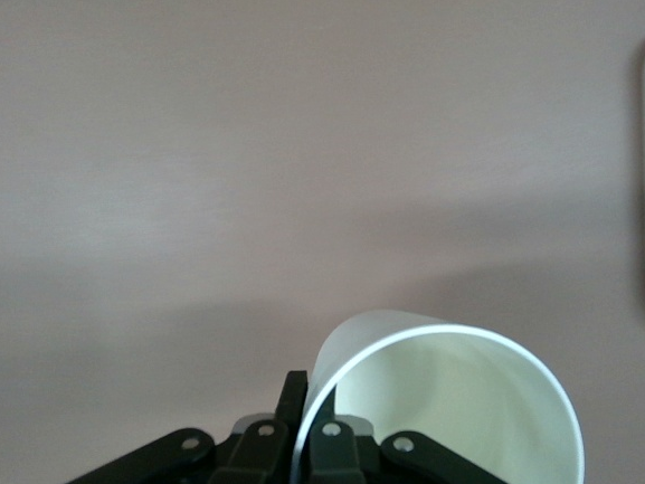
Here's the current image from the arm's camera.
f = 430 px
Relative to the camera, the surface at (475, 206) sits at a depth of 29.9 cm.
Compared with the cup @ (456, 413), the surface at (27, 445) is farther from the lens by 11.4 cm.
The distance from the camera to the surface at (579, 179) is 30.0 cm.
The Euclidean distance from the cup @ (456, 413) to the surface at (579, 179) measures 20.5 cm.
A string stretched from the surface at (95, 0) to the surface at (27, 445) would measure 30.3 cm.
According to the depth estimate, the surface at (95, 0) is 28.6 cm from the camera.
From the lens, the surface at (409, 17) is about 29.1 cm away.
